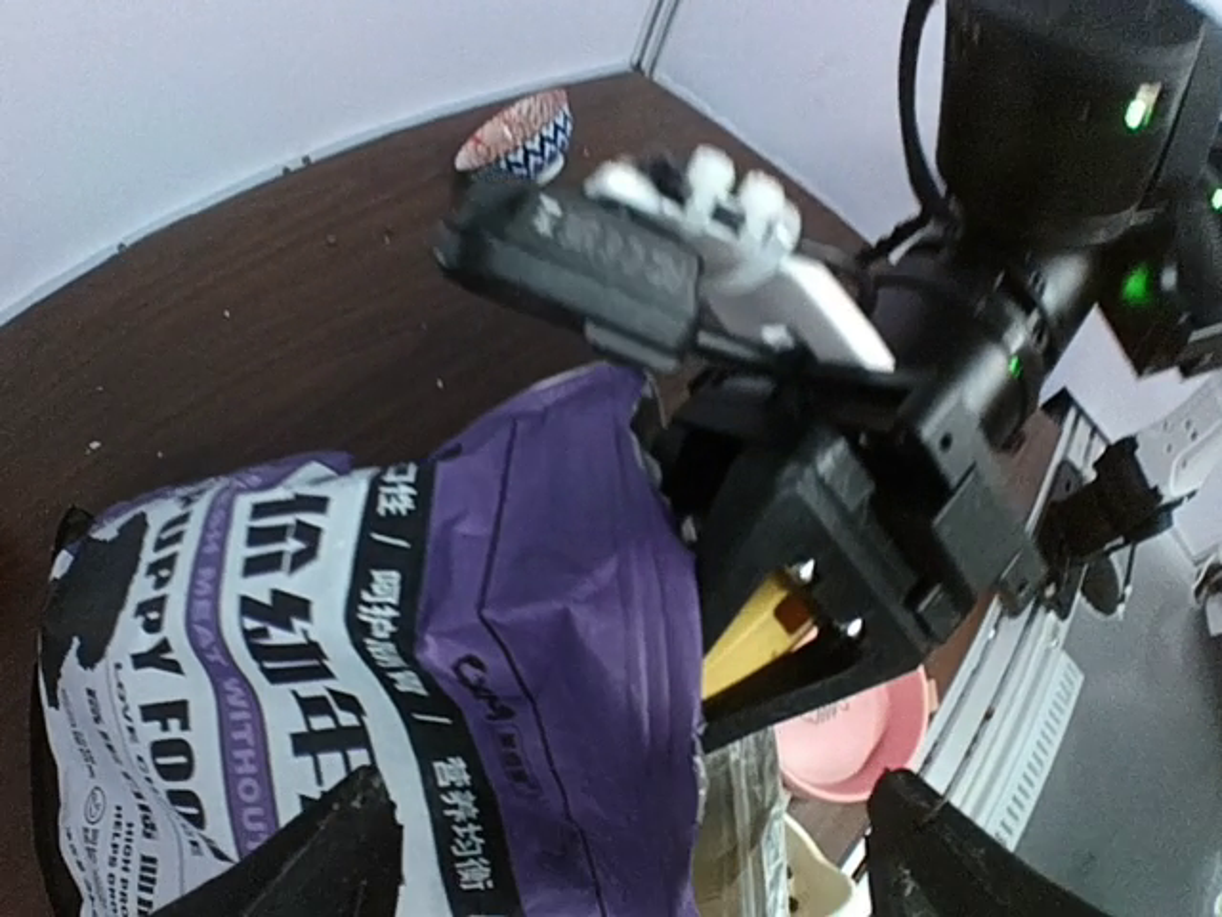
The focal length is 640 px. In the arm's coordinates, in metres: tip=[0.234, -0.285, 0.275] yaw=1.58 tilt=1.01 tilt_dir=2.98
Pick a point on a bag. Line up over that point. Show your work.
Bag: at (537, 658)
Spot straight below the gripper: (502, 826)
Offset right in the picture ~ -0.014 m (as if seen from straight overhead; perspective puts the point's pixel right of the landing spot)
Offset up in the picture ~ 0.031 m
Picture right, in the arm's axes = (cos(yaw), sin(yaw)) = (cos(1.58), sin(1.58)) = (-0.009, 1.000)
Picture up, in the arm's axes = (-sin(yaw), cos(yaw)) = (-1.000, -0.009)
Move = offset right * picture right + offset up * picture up = -0.014 * (-0.009, 1.000) + 0.031 * (-1.000, -0.009) = (-0.031, -0.014) m
Goal = tip + move = (0.234, -0.285) + (-0.031, -0.014) = (0.203, -0.299) m
Length of the move = sqrt((-0.031)**2 + (-0.014)**2) = 0.034 m
Lined up before moving (within 0.02 m)? 0.034 >= 0.02, so no
